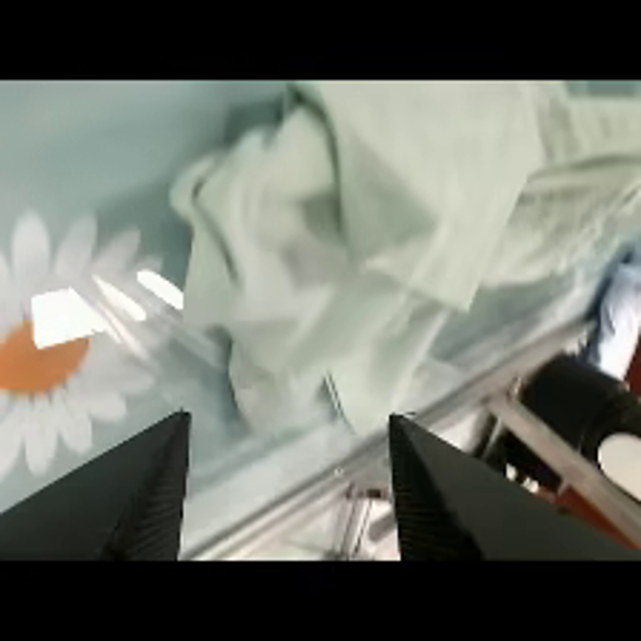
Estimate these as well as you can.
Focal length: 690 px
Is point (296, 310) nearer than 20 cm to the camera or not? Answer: no
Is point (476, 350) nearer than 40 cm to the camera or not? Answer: no
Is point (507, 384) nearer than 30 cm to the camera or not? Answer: no
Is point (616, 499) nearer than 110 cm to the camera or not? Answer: yes
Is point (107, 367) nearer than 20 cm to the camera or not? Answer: no
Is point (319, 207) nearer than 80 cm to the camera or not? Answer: yes
